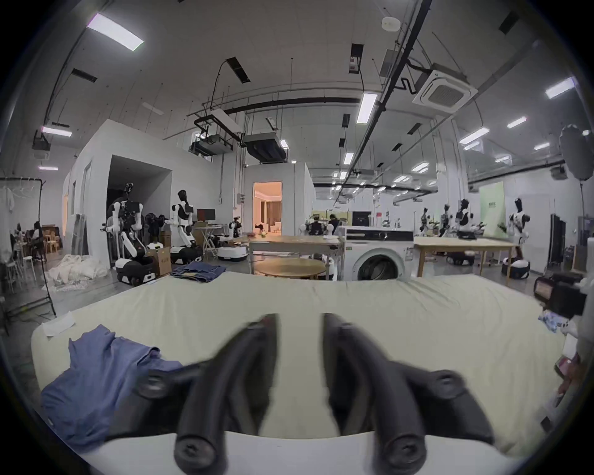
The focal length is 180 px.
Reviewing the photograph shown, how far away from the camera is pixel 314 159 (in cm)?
844.2

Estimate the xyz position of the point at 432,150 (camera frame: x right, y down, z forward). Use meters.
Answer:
(5.886, -3.796, 5.544)

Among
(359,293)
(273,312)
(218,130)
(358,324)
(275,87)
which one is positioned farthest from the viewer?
(218,130)

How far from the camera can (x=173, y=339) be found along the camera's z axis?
344mm

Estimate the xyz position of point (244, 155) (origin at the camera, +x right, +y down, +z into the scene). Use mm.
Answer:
(-2048, -3239, 6226)

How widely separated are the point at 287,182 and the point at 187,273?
5900 mm

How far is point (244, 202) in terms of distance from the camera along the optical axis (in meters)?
6.484

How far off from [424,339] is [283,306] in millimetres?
486

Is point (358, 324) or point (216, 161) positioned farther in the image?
point (216, 161)

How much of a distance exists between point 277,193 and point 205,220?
312.5 cm

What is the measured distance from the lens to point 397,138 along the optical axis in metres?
6.930

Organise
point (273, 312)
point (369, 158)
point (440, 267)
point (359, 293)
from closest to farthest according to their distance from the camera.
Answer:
point (273, 312) < point (359, 293) < point (440, 267) < point (369, 158)

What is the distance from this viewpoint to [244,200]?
21.270 feet

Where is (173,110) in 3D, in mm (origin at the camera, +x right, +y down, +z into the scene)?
(-4729, -4903, 4450)

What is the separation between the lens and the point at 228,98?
4.091 meters

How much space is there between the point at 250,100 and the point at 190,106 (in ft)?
7.651

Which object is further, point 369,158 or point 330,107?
point 369,158

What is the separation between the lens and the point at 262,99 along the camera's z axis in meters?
4.587

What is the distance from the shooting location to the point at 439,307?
1.634 ft

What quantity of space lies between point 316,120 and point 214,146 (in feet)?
13.933

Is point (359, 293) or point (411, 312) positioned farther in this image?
point (359, 293)

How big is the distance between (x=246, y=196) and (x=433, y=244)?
6.340m

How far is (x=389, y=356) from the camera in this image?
1.063 feet
